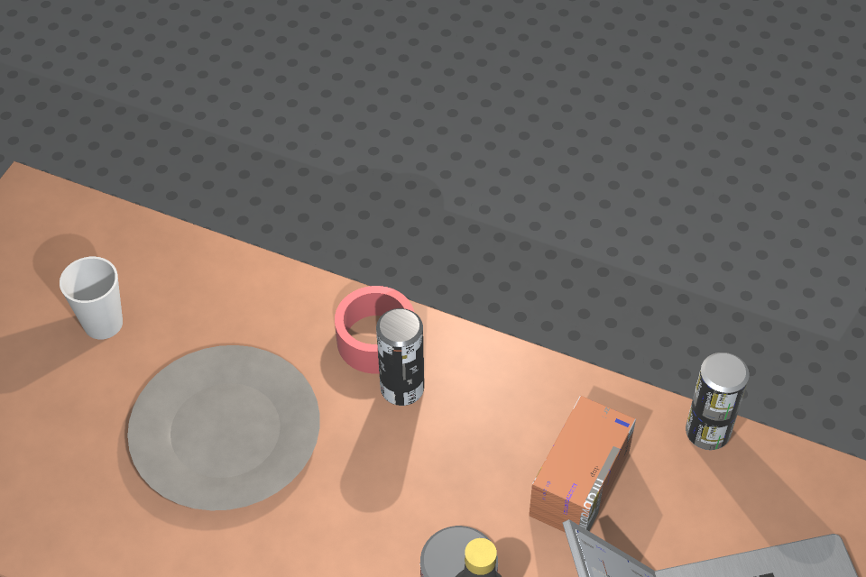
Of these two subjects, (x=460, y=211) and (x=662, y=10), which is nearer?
(x=460, y=211)

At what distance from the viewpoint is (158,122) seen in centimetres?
322.0

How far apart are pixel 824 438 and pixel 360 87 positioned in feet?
4.239

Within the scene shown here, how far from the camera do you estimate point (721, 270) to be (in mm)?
2966

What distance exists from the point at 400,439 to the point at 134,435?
1.016 ft

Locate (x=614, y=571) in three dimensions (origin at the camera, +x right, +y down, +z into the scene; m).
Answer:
(0.186, 0.289, 1.477)

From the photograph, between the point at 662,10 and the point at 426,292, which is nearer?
the point at 426,292

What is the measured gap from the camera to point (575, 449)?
5.262 ft

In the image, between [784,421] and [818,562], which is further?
[784,421]

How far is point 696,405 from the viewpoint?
1636mm

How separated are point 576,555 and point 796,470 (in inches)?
15.08

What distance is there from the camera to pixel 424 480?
1.668m

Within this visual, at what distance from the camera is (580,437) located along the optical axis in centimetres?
161.3

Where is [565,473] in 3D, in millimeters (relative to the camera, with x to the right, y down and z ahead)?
(145, 203, 1586)

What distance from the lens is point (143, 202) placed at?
3.084 m

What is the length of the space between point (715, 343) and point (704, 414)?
1.255m

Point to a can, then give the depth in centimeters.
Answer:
[716,400], 160.0 centimeters

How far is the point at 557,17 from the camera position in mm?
3410
